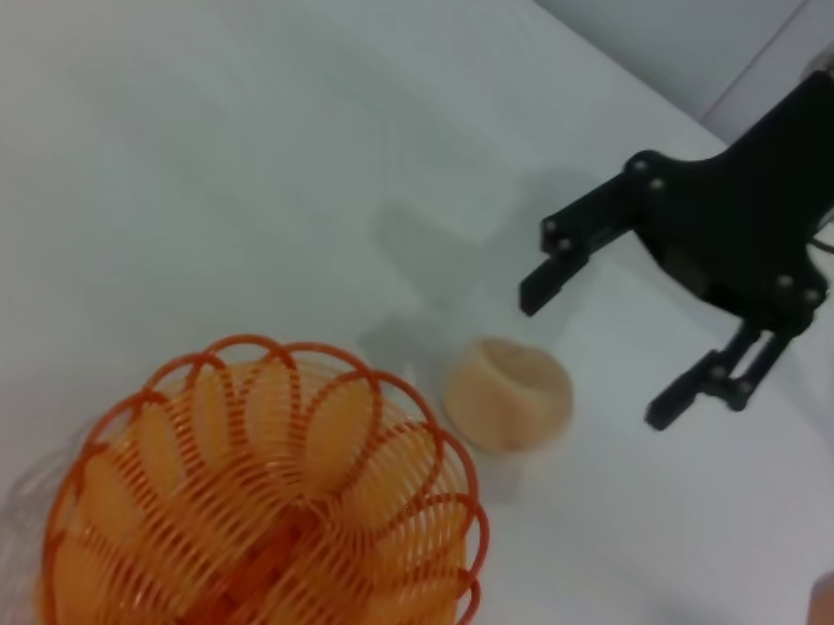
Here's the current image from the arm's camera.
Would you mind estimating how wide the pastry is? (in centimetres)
5.8 cm

